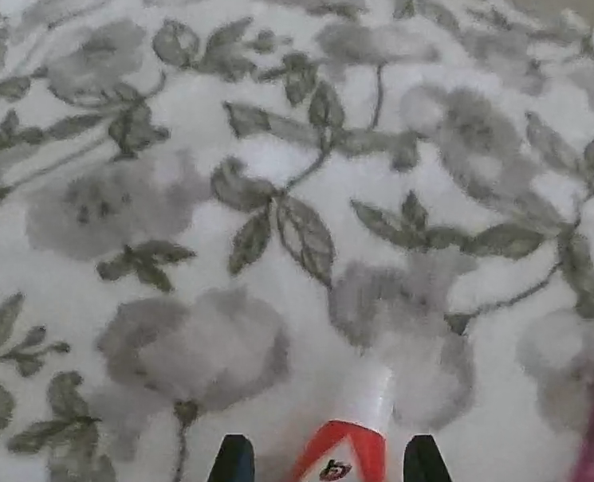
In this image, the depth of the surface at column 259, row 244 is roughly 18.7 centimetres.
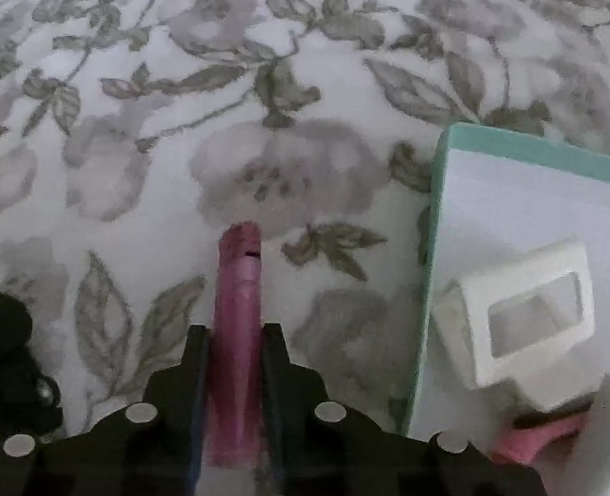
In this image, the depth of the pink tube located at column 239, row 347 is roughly 11.5 centimetres.
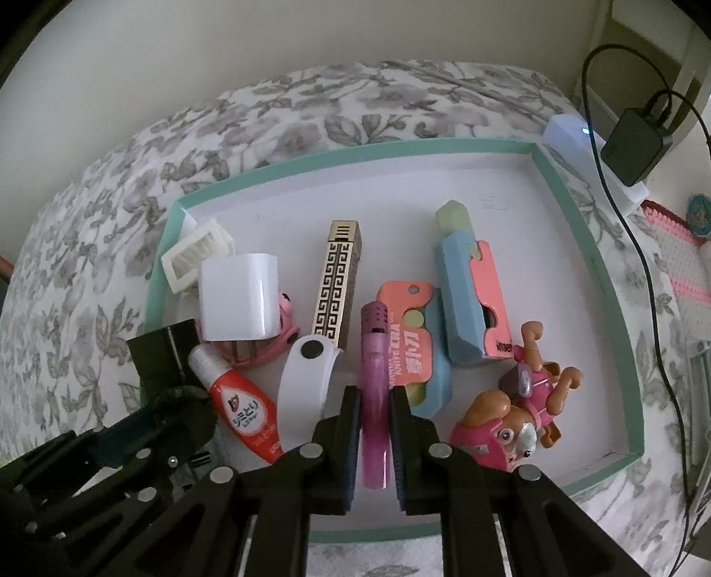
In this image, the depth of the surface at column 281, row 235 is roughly 20.2 centimetres.
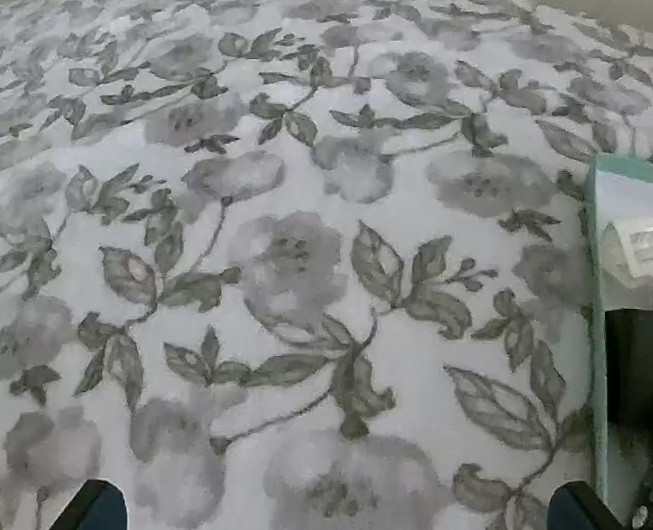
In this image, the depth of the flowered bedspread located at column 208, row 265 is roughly 28.9 centimetres.
